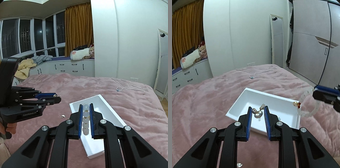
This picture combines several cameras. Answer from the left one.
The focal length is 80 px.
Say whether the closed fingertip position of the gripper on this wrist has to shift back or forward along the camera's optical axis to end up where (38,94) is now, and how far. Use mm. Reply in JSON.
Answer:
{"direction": "forward", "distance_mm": 45}

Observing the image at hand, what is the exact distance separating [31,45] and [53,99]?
109.47 inches

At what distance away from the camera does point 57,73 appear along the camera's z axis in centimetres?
206.0

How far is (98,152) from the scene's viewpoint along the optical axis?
18.1 centimetres

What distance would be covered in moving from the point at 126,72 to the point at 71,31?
69.99 inches

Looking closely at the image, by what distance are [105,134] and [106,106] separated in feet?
1.09

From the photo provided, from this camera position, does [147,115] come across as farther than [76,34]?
No

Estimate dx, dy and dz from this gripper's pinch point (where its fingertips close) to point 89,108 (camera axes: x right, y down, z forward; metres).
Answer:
(0.003, -0.005, -0.017)

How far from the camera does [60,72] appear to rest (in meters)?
2.03

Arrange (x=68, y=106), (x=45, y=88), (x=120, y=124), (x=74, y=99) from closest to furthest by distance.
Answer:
(x=120, y=124)
(x=68, y=106)
(x=74, y=99)
(x=45, y=88)

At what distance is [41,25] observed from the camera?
2037mm

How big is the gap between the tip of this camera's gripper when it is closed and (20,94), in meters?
0.16

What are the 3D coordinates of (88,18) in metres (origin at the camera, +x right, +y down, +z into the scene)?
(0.089, -1.749, 1.561)

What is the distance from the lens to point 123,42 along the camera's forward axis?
1.02 m

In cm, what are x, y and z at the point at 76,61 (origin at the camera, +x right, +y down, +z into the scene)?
(-16.1, -51.5, 174.1)

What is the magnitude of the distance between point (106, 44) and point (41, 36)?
254.2 cm

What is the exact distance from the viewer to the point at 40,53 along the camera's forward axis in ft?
7.91

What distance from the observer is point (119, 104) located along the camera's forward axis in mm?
480

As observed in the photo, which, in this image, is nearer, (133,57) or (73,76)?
(73,76)

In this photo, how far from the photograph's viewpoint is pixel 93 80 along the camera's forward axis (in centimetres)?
82.7

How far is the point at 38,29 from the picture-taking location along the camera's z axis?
2.00 m

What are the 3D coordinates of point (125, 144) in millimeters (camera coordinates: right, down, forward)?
(37, 55, 49)

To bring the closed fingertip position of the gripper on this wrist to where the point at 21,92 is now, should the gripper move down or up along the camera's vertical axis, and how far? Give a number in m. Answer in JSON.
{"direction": "up", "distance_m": 0.020}

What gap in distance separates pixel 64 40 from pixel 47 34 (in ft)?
2.80

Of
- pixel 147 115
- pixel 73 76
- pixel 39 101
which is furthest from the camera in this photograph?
pixel 73 76

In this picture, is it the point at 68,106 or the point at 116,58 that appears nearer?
the point at 68,106

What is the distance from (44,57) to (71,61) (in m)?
0.86
